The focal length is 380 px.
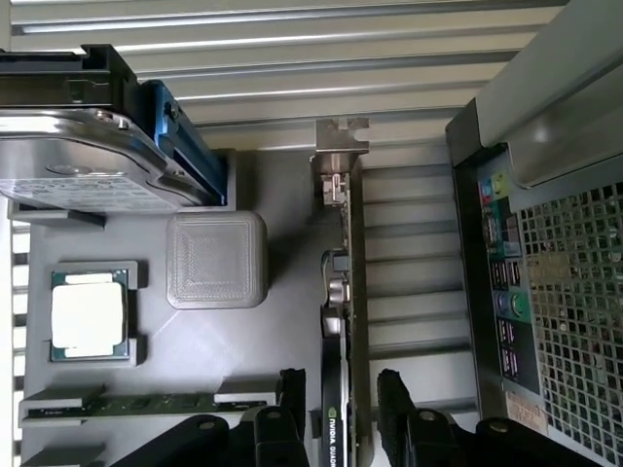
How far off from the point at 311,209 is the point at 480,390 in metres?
0.157

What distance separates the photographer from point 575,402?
17.2cm

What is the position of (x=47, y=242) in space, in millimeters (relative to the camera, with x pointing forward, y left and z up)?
(248, 172, -3)

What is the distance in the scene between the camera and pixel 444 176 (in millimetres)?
263

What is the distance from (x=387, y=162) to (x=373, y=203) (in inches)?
1.19

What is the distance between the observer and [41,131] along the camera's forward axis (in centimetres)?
10.9

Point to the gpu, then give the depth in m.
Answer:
(340, 283), 0.177 m

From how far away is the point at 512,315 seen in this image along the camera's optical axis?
0.220 metres

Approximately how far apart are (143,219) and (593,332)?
0.251 m

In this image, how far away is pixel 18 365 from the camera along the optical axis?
0.246 metres

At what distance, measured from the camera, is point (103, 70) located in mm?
105

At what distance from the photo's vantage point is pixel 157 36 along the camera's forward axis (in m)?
0.271

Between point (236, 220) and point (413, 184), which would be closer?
point (236, 220)

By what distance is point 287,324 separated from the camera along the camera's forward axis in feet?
0.816

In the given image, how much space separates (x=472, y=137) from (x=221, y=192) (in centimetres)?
14.8

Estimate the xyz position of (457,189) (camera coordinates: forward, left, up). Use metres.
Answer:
(0.248, -0.095, 0.032)

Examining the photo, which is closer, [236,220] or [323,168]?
[236,220]

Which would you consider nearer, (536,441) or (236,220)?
(536,441)
